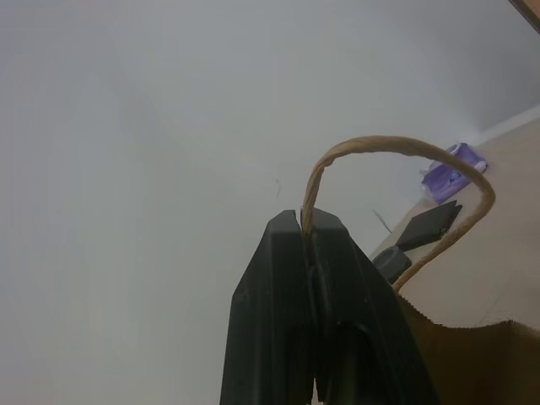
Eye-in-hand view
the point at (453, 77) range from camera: 86.3 centimeters
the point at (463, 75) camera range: 87.1 centimeters
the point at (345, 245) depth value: 7.2 centimeters
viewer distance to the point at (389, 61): 83.6 centimeters
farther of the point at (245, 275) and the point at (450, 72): The point at (450, 72)
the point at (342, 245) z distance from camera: 7.2 centimeters
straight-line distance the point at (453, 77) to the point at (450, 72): 1.5 centimeters
